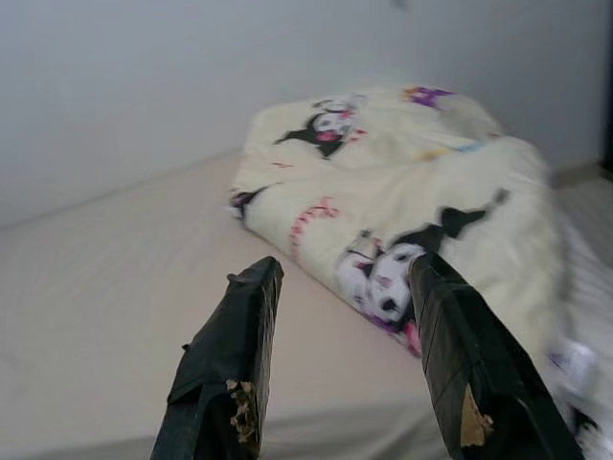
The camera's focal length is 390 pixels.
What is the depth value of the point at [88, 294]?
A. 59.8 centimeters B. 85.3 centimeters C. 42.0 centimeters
B

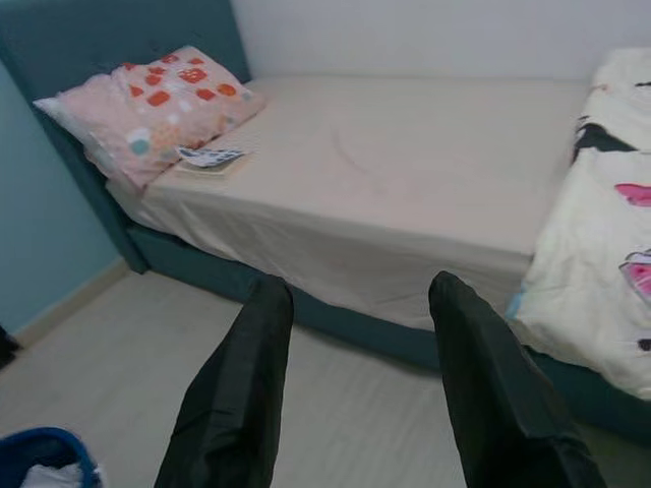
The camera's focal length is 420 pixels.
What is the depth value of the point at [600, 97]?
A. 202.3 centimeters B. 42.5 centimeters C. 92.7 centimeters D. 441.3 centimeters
C

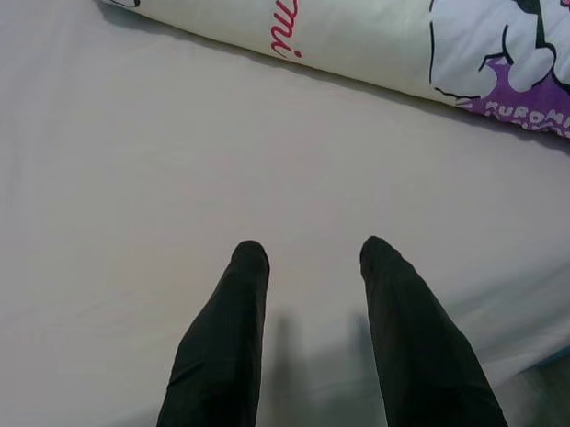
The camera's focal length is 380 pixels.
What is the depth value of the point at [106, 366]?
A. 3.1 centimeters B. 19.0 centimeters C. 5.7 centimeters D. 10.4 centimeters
B

